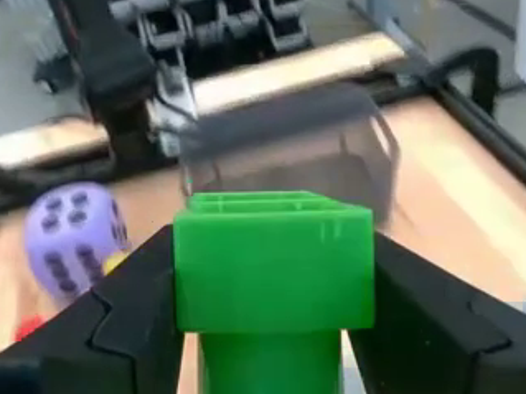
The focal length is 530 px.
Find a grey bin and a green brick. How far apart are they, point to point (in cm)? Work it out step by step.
Grey bin: pixel (307, 140), depth: about 59.2 cm
Green brick: pixel (274, 249), depth: about 8.6 cm
Difference in the image plane: about 10.3 cm
Depth difference = 59.2 - 8.6 = 50.6 cm
Distance = sqrt(difference in the image plane^2 + depth difference^2) = sqrt(10.3^2 + 50.6^2) = 51.6 cm
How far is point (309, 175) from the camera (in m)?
0.576
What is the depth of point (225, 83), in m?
0.763
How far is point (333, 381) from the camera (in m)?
0.090
